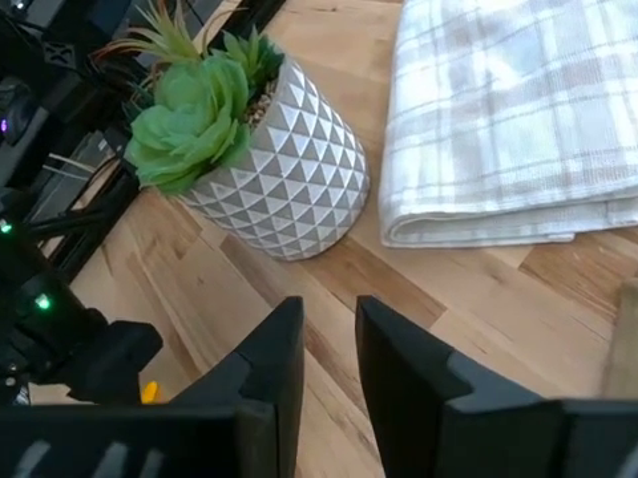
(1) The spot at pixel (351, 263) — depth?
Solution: 341 mm
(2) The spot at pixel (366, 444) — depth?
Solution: 274 mm
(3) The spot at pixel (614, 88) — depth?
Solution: 263 mm
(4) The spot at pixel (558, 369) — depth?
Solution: 236 mm
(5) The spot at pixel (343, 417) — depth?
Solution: 290 mm
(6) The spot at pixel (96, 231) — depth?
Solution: 587 mm
